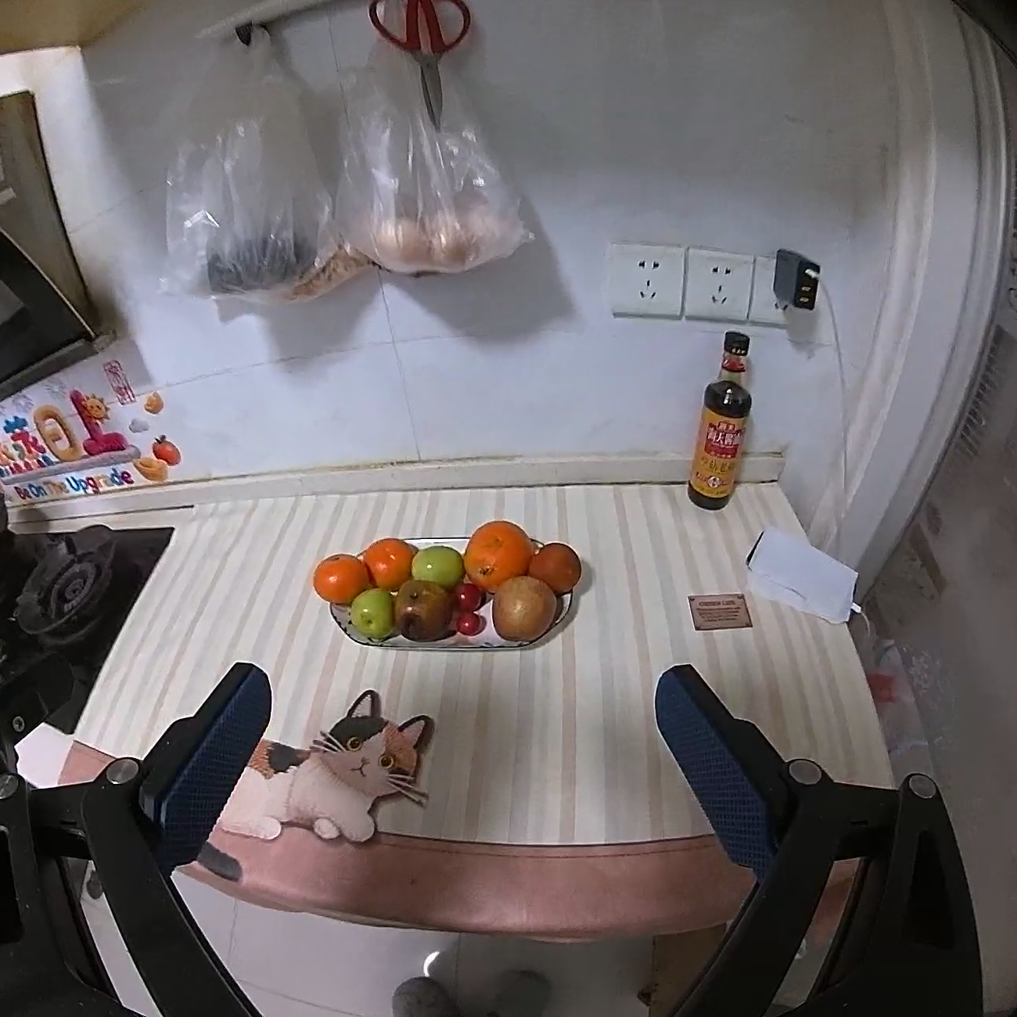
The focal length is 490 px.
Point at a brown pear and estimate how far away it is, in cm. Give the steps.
Pixel: (524, 607)
Edges: (524, 576), (524, 641)
Size in the image = 641 - 576 = 65 px
Real size ~ 6.4 cm
Depth = focal length * real size / size in the image = 490 * 6.4 / 65 = 48.2 cm
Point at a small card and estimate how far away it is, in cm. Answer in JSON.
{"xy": [721, 611], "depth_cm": 49.7}
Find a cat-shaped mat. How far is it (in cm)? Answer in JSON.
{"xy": [332, 775], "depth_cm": 42.4}
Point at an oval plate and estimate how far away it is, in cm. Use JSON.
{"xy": [356, 630], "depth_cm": 52.0}
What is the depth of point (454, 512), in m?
0.674
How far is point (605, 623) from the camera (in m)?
0.513
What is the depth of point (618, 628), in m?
0.506
